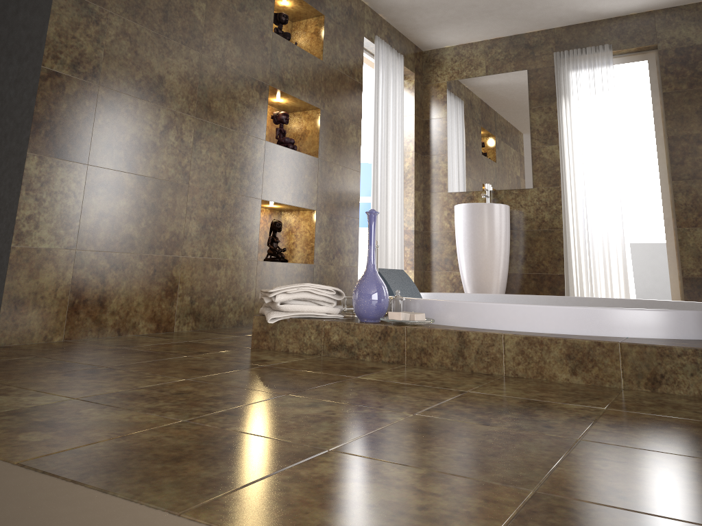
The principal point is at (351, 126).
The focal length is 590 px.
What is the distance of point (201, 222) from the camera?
3.07 meters

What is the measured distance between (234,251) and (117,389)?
1.83m

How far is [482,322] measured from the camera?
202cm

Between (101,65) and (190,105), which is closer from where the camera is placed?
(101,65)

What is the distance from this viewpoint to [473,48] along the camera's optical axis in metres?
5.66

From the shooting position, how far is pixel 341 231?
4.24 m

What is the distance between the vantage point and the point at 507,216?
4881 mm

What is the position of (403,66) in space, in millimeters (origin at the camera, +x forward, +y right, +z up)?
(5404, 478, 555)

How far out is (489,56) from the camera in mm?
5555

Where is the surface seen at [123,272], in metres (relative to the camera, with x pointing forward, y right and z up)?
(2.63, -1.01, -0.65)

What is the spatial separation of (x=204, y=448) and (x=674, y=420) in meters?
0.99

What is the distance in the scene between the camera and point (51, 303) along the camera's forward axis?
2327 millimetres

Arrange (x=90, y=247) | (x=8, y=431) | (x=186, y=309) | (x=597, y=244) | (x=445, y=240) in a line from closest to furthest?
(x=8, y=431)
(x=90, y=247)
(x=186, y=309)
(x=597, y=244)
(x=445, y=240)

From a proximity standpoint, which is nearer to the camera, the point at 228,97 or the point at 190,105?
the point at 190,105

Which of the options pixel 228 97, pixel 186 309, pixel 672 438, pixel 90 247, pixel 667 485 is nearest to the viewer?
pixel 667 485

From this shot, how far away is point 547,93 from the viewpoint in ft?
17.0

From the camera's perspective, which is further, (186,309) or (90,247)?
(186,309)

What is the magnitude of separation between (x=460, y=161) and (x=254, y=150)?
2.52m

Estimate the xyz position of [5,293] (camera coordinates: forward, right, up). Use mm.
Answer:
(2180, -1273, -614)

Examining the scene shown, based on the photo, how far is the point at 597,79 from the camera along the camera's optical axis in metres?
5.00

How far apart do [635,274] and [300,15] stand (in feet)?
16.6

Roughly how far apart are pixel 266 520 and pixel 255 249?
2.77 meters

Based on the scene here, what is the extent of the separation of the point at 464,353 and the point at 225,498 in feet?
4.20
